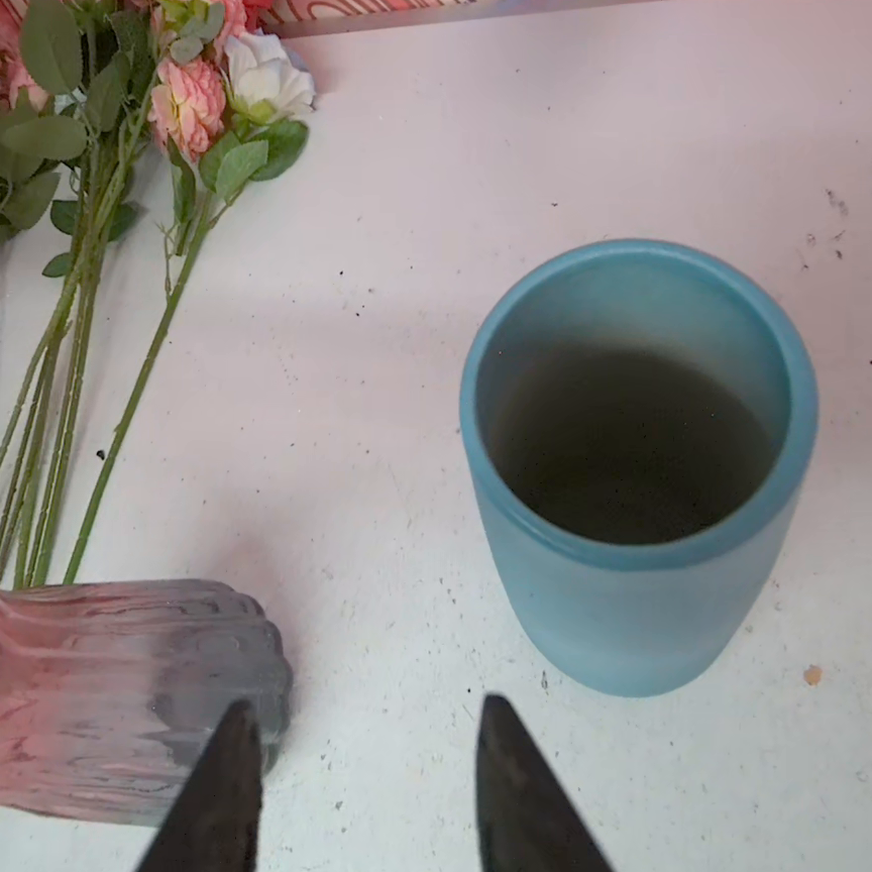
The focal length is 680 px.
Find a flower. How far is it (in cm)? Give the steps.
Position in the image: (188, 95)
Endpoints: (149, 104), (222, 114)
Size in pixels = √((222 − 149)² + (114 − 104)²) = 74 px
Real size ≈ 5.1 cm
Depth = focal length × real size ÷ size in pixels = 680 × 5.1 ÷ 74 = 46.9 cm
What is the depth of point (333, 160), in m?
0.503
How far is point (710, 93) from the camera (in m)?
0.422
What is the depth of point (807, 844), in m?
0.267
